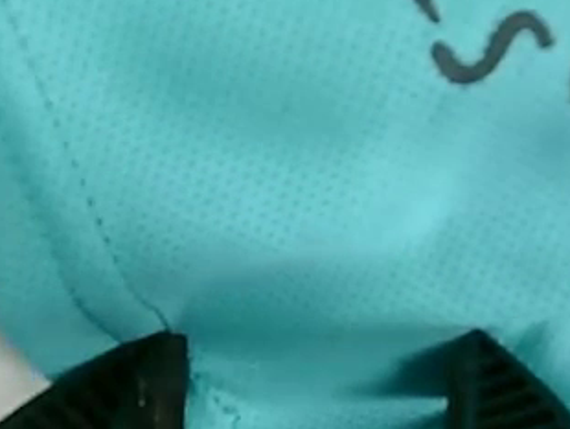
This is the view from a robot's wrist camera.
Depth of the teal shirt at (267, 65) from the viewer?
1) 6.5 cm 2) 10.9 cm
2)
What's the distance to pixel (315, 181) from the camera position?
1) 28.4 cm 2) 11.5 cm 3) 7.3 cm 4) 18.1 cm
2)
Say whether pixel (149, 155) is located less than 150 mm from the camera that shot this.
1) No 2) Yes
2)
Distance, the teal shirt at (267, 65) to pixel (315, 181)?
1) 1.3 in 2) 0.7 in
2)
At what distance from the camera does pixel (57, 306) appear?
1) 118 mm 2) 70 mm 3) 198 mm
1)
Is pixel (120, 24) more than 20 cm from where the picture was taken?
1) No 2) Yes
1)
